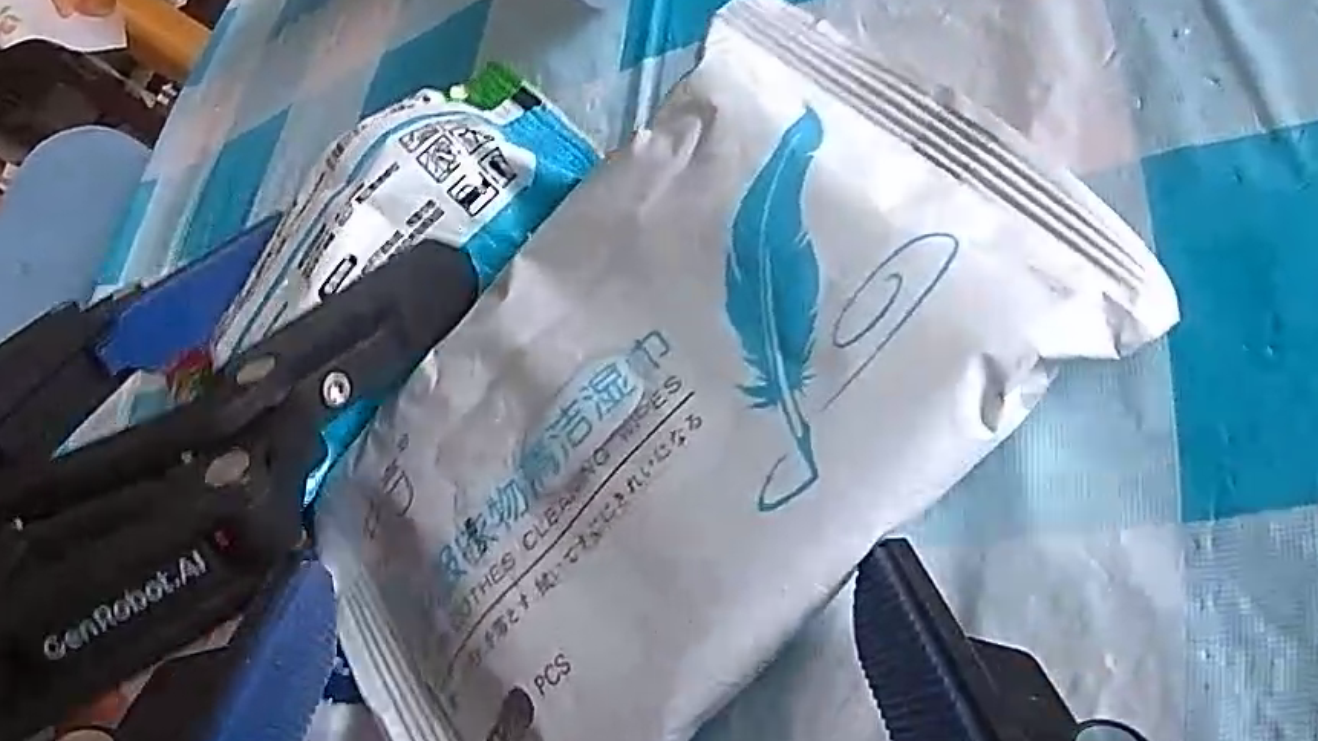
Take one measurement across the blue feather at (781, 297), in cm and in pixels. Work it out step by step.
Real span ~ 1.3 cm
Endpoints: (725, 296), (819, 298)
Span in the image = sqrt((819 - 725)**2 + (298 - 296)**2) = 94 px
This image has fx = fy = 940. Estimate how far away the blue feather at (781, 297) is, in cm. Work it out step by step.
Depth = focal length * real span / span in the image = 940 * 1.3 / 94 = 13.0 cm
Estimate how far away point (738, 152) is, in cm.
13.4
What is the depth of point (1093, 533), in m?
0.108
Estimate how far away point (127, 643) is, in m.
0.114
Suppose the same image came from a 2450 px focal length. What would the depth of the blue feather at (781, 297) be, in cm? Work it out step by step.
Depth = focal length * real span / span in the image = 2450 * 1.3 / 94 = 33.9 cm
